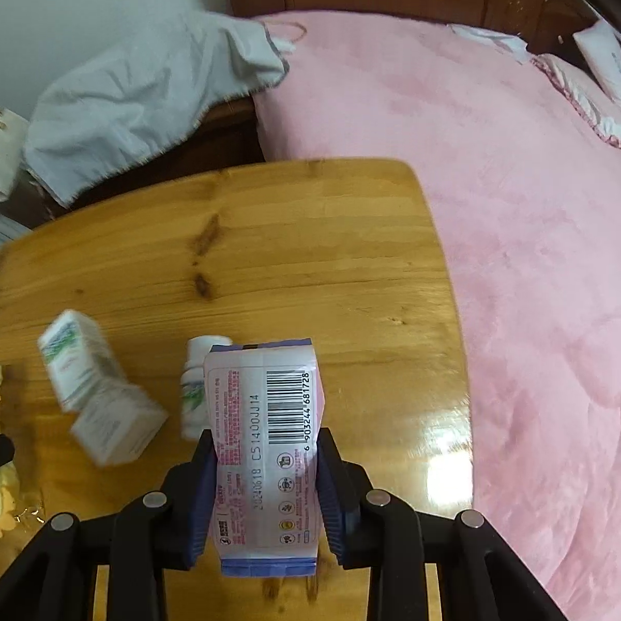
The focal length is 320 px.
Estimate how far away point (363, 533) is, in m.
0.067
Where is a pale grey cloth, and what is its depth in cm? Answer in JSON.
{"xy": [134, 101], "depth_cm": 42.7}
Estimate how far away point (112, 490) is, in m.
0.188
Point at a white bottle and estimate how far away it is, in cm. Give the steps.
Position in the image: (194, 409)
Edges: (183, 437), (212, 336)
Size in the image = √((212 - 183)² + (437 - 336)²) = 105 px
Physical size ≈ 5.6 cm
Distance = focal length × physical size / size in the image = 320 × 5.6 / 105 = 17.1 cm
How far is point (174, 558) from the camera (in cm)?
6.2
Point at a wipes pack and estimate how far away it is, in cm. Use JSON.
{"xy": [263, 393], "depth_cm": 10.5}
